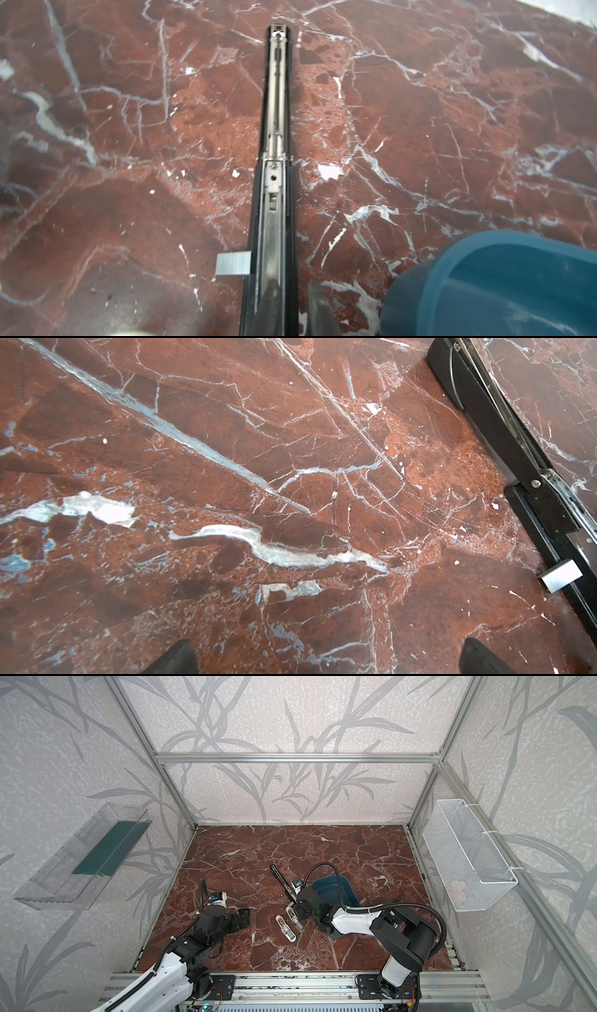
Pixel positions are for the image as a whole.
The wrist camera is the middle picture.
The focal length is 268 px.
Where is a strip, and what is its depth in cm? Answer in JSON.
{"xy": [560, 575], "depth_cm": 20.3}
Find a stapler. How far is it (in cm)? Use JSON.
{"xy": [495, 404], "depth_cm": 21.8}
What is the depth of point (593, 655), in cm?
20.2
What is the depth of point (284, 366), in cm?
19.8
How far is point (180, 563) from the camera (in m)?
0.14
